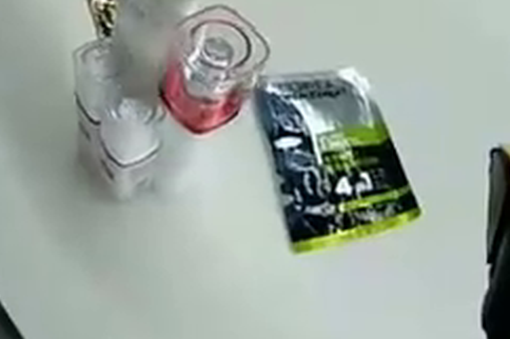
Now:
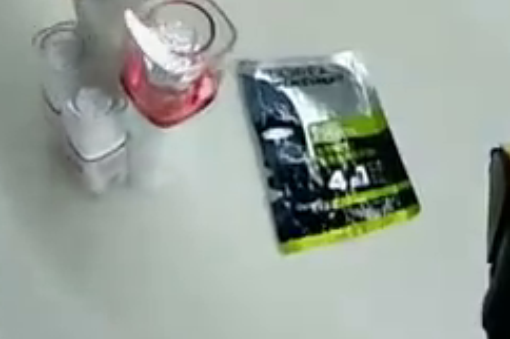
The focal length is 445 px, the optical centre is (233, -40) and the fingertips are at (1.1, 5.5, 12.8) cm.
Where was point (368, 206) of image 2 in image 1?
[372, 210]
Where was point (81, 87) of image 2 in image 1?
[123, 97]
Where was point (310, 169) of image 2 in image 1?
[318, 176]
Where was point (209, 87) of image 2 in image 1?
[242, 98]
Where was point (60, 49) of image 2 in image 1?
[102, 62]
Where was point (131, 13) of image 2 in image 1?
[176, 31]
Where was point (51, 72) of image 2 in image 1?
[92, 84]
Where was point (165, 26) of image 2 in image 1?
[206, 43]
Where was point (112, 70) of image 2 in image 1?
[152, 82]
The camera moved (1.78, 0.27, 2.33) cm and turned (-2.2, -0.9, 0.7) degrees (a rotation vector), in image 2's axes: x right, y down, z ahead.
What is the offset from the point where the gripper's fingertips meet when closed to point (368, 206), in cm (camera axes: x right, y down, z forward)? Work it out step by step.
In image 1: (372, 210)
Lens distortion: too large to triangulate
Depth by eye ≈ 28.3 cm
Right of the camera ≈ 10.0 cm
Down from the camera ≈ 18.3 cm
Offset = (right, down, depth) − fingertips = (10.0, 18.3, 28.3) − (1.1, 5.5, 12.8) = (8.9, 12.8, 15.5) cm
Between the fingers? no
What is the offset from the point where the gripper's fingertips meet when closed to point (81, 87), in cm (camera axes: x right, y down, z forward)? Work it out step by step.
In image 1: (123, 97)
Lens distortion: too large to triangulate
Depth by eye ≈ 18.9 cm
Right of the camera ≈ -7.0 cm
Down from the camera ≈ 5.8 cm
Offset = (right, down, depth) − fingertips = (-7.0, 5.8, 18.9) − (1.1, 5.5, 12.8) = (-8.1, 0.3, 6.1) cm
Between the fingers? no
